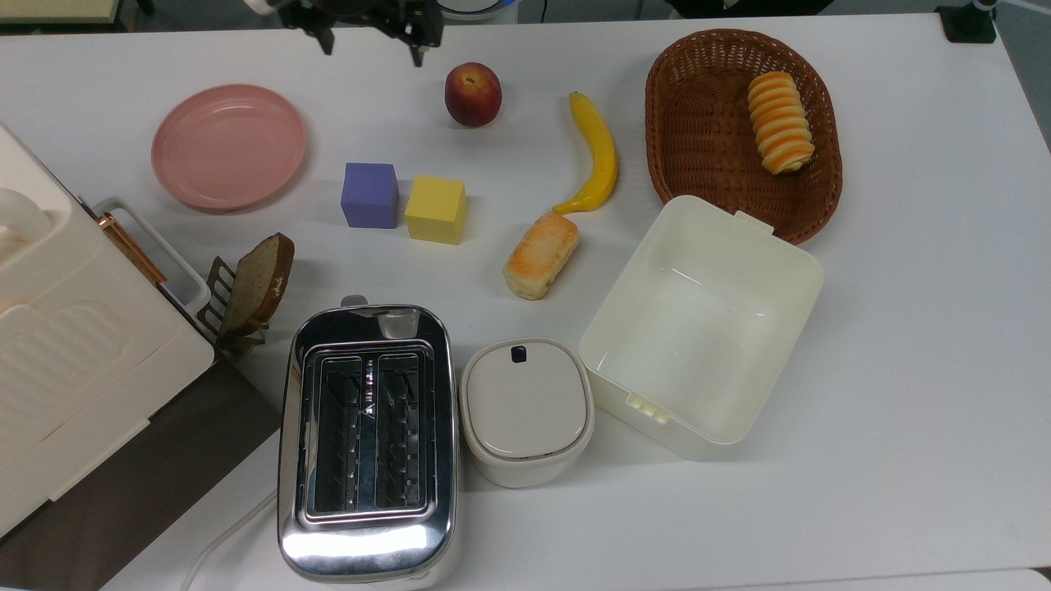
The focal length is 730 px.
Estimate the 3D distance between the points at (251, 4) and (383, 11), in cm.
13.9
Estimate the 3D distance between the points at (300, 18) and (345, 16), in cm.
9.8
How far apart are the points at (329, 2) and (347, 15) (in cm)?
1.9
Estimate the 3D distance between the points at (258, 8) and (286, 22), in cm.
15.0
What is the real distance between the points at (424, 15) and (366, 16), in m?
0.05
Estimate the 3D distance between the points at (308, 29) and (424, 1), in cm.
13.1
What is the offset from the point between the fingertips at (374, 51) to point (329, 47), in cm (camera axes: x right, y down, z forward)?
-4.4, -0.3, -0.4
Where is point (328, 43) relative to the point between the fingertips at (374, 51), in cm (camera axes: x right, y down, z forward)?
-4.3, -0.5, -0.9
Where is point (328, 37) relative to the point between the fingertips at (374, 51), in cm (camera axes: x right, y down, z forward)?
-4.3, -1.0, -1.1
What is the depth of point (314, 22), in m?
0.68
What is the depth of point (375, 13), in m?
0.66
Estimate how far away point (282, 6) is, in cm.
66.4
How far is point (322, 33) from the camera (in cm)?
71.3
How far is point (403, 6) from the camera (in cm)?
65.0
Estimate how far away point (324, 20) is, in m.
0.67
